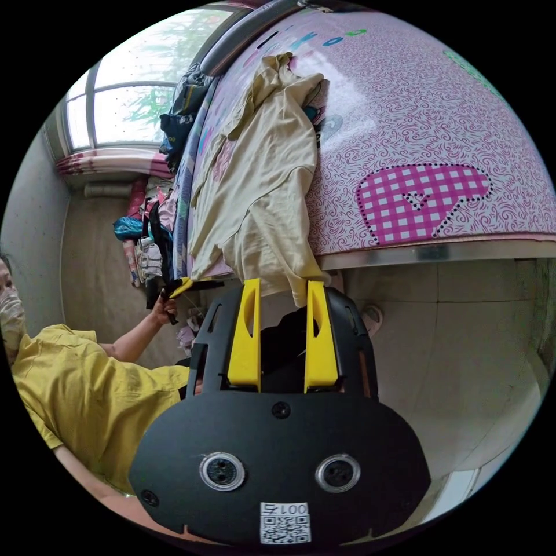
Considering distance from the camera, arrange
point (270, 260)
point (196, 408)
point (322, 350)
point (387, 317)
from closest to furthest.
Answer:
point (196, 408)
point (322, 350)
point (270, 260)
point (387, 317)

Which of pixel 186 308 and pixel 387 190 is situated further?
pixel 186 308

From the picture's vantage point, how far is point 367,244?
145 mm

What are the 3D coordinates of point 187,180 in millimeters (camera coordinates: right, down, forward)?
(-595, -660, 822)

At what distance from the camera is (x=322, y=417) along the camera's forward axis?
0.04m

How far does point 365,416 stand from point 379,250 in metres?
0.14

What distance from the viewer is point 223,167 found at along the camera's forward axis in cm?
39.6

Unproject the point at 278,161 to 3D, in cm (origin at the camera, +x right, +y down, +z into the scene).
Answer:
(-0.4, -19.5, 21.8)

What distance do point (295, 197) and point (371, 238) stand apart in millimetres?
100

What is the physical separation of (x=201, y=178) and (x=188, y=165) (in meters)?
0.43

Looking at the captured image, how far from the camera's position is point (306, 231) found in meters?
0.18

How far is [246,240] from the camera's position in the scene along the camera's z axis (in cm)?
28.2

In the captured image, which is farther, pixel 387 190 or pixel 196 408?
pixel 387 190

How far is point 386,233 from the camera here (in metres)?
0.13

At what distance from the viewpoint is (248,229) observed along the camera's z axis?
0.904 ft

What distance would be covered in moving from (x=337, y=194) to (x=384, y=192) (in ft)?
0.18

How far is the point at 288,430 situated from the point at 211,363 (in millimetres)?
43

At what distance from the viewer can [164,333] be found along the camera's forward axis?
2.26 metres

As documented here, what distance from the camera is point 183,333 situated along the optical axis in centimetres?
238.1

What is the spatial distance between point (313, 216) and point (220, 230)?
0.31 meters

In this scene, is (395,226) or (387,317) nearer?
(395,226)

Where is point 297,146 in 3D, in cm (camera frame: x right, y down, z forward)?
(2.4, -19.6, 18.5)

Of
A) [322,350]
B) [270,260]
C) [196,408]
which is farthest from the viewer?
[270,260]
